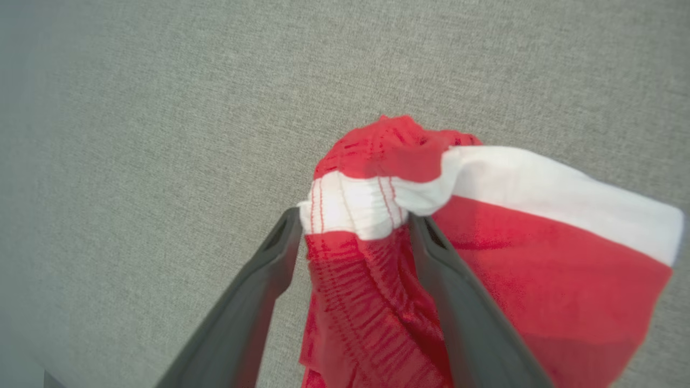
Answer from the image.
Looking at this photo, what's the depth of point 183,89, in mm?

180 millimeters

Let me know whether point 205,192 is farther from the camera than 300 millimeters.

No

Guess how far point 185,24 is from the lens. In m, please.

0.184 meters

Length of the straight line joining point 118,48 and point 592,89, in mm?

315 millimeters

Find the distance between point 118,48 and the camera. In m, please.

0.198 meters

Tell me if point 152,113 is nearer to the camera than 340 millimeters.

Yes

